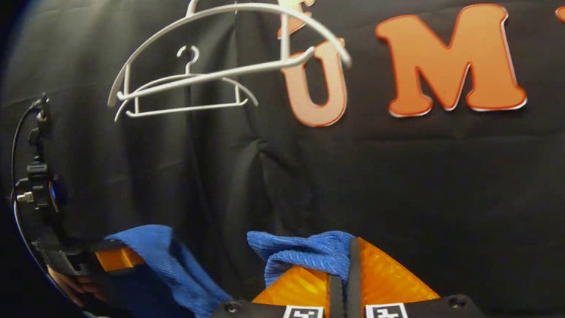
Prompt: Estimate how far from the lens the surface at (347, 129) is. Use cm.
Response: Its depth is about 72.5 centimeters.

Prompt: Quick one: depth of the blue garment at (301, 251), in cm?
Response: That's 12.4 centimeters.

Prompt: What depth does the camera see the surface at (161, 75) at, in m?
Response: The depth is 0.868 meters.

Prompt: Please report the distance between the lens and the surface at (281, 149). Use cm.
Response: That's 100.7 centimeters.

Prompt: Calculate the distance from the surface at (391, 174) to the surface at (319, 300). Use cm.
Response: It's about 63.6 centimeters.

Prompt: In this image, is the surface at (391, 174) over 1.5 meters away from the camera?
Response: no

